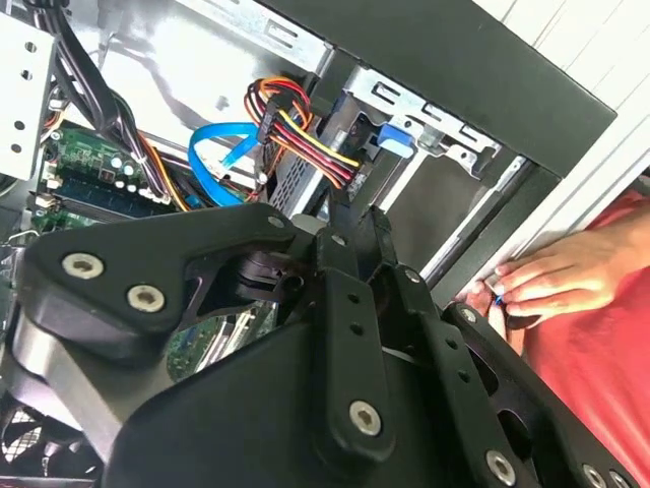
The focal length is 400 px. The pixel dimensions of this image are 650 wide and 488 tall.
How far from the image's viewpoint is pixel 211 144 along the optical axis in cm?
33.4

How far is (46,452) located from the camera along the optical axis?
1.091ft

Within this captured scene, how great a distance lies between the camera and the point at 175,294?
75mm

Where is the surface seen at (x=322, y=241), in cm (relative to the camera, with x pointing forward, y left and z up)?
(12.6, 0.0, 0.0)

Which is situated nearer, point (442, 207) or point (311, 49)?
point (311, 49)

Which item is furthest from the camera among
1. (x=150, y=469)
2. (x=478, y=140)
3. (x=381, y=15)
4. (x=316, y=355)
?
(x=478, y=140)

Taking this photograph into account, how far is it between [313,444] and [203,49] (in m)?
0.302

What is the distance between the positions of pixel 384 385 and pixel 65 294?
0.056 metres

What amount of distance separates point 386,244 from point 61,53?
15.8 cm

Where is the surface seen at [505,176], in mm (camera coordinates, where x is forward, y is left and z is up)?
(199, -90, 32)

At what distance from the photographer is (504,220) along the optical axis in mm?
208

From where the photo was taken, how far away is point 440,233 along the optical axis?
9.95 inches

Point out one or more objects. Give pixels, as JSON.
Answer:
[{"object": "blue data cable", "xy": [202, 174]}]

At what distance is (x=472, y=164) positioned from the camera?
0.203 meters

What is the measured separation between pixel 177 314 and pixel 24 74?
129 millimetres

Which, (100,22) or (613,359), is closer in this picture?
(100,22)

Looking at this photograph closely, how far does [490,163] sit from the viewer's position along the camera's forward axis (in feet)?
0.636

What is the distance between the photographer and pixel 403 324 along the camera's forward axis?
4.29 inches
